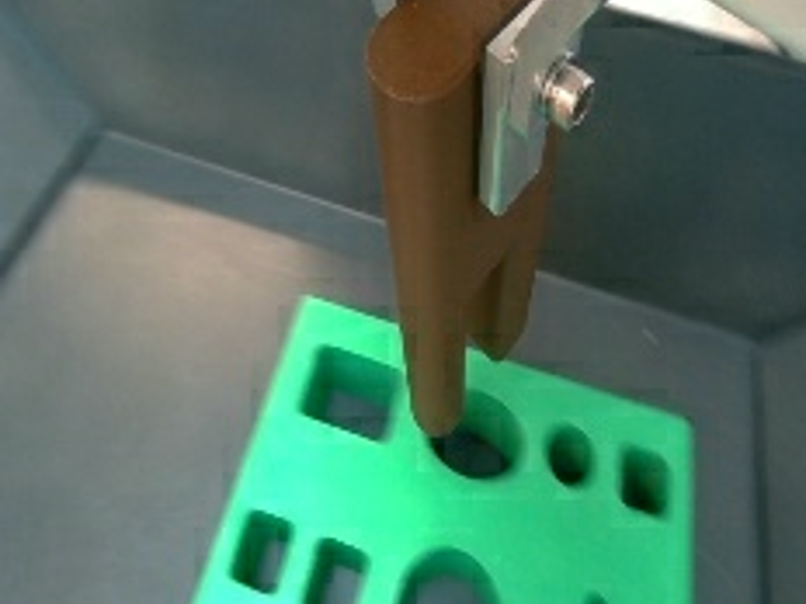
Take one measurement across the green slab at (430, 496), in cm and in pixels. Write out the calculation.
Physical span ≈ 24.1 cm
Opposite edges: (234, 496), (689, 496)
Span in the image = 689 − 234 = 455 px
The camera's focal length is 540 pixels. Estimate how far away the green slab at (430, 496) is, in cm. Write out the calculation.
Depth = focal length × physical span / span in the image = 540 × 24.1 / 455 = 28.6 cm
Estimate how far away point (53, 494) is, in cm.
33.0
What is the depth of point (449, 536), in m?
0.276
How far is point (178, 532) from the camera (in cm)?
32.2
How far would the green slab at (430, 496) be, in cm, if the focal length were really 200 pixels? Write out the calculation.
Depth = focal length × physical span / span in the image = 200 × 24.1 / 455 = 10.6 cm
